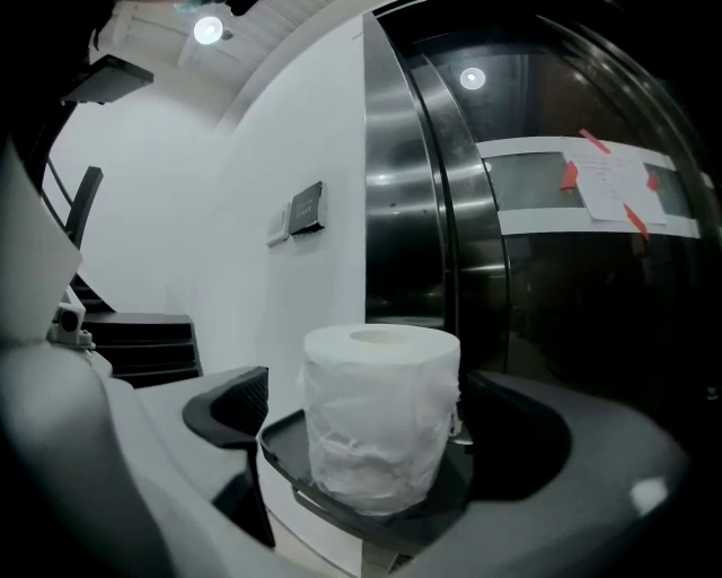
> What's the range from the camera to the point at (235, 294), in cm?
46.8
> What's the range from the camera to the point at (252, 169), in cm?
52.5
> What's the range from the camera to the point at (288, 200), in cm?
34.8
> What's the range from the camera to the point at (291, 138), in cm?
40.2
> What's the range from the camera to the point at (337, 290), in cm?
24.9
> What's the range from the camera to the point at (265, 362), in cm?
35.0
